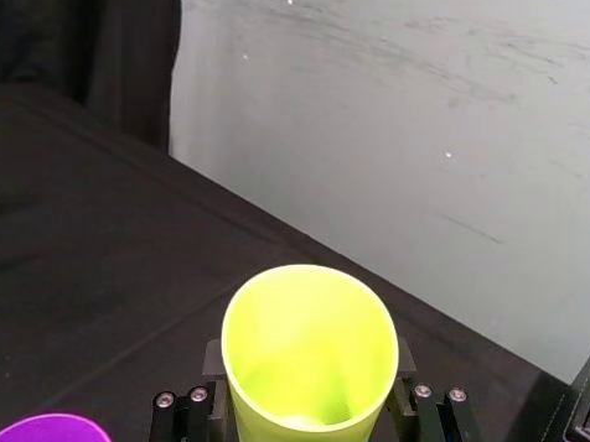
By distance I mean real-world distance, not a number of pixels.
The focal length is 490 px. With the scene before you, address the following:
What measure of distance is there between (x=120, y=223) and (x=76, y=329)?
14.9 centimetres

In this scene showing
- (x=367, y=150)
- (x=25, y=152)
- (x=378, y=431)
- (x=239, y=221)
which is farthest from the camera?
(x=367, y=150)

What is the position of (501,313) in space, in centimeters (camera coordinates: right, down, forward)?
(28.8, 13.0, 69.7)

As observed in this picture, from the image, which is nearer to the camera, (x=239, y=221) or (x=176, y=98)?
(x=239, y=221)

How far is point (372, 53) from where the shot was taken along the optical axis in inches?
27.17

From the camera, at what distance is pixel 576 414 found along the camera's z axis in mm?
263

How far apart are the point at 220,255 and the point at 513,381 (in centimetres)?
27.8

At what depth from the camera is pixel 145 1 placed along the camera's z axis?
29.34 inches

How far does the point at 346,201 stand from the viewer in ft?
2.652

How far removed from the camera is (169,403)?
0.499ft

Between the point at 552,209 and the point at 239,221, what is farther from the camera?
the point at 552,209

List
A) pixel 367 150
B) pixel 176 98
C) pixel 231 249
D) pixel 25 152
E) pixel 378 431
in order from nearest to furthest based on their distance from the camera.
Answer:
pixel 378 431, pixel 231 249, pixel 25 152, pixel 367 150, pixel 176 98

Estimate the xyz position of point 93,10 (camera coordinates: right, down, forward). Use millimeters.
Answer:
(-321, -336, 748)

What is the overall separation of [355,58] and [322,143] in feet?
0.484

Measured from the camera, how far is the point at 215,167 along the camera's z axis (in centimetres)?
100.2

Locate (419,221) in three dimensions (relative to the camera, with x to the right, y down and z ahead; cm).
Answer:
(18.4, -0.1, 73.1)

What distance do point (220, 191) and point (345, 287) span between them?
424 mm

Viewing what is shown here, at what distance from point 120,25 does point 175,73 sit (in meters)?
0.215

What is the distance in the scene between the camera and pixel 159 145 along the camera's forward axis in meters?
0.835

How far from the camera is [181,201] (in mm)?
549

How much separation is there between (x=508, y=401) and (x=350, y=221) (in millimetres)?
463

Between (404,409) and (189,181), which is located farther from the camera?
(189,181)

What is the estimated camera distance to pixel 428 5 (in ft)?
2.030
